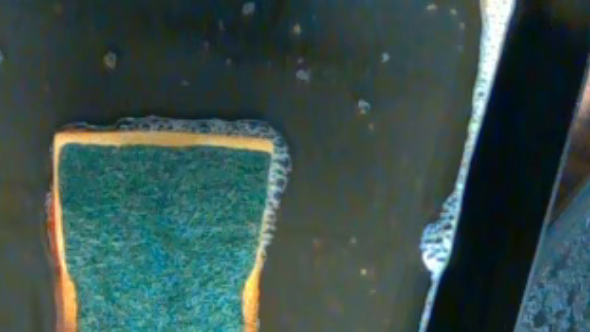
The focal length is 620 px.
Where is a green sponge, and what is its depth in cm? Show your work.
Location: (169, 184)
Endpoints: (59, 304), (257, 304)
Size in pixels = 257 − 59 = 198 px
Physical size ≈ 4.8 cm
Distance from the camera = focal length × physical size / size in pixels = 620 × 4.8 / 198 = 15.0 cm
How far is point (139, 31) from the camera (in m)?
0.166
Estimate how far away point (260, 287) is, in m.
0.180
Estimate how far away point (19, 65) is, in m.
0.161
